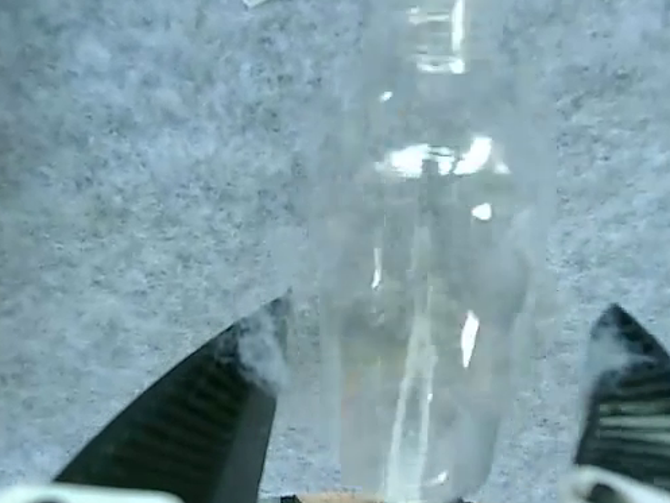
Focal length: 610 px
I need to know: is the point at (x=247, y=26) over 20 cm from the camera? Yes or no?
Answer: No.
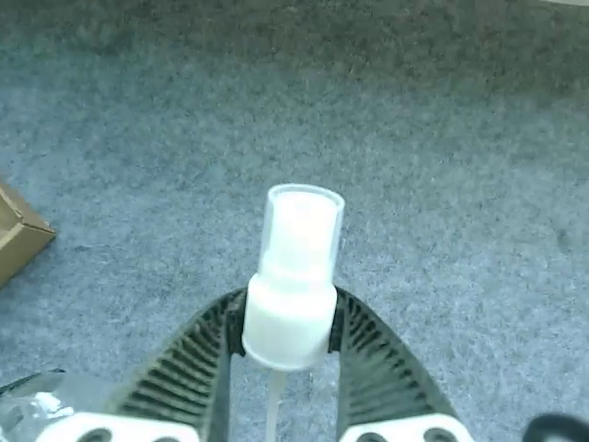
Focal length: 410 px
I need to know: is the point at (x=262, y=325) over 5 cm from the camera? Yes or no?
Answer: Yes.
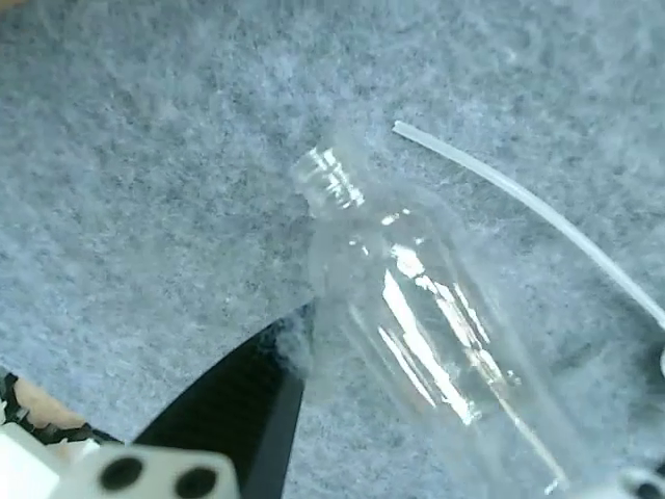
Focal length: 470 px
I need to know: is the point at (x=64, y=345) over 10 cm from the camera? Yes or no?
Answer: Yes.
